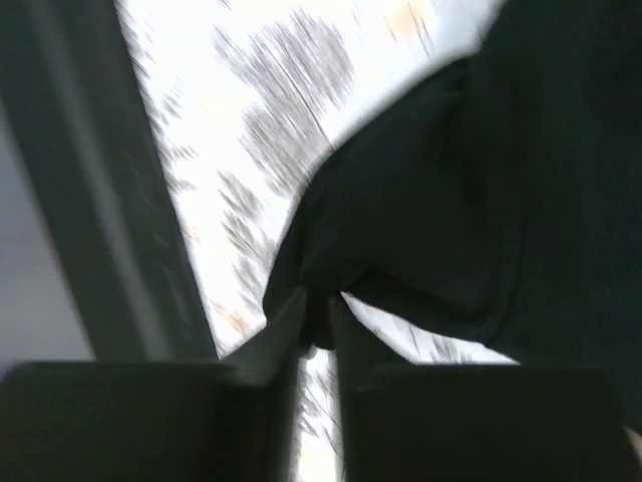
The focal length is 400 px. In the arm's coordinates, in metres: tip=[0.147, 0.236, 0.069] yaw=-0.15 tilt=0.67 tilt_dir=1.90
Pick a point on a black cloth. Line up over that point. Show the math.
Black cloth: pixel (477, 213)
Spot straight below the gripper: (336, 276)
Offset right in the image ≈ 0.055 m
Offset up in the image ≈ 0.025 m
Image right, in the arm's axes = (cos(yaw), sin(yaw)) = (cos(-0.15), sin(-0.15)) = (0.989, -0.149)
Image up, in the arm's axes = (-sin(yaw), cos(yaw)) = (0.149, 0.989)
Move = offset right × image right + offset up × image up = 0.055 × (0.989, -0.149) + 0.025 × (0.149, 0.989) = (0.058, 0.017) m
Goal = tip + move = (0.147, 0.236) + (0.058, 0.017) = (0.205, 0.253) m
Length of the move = √(0.058² + 0.017²) = 0.060 m
Lined up to begin with (within 0.02 m)? 0.060 ≥ 0.02, so no
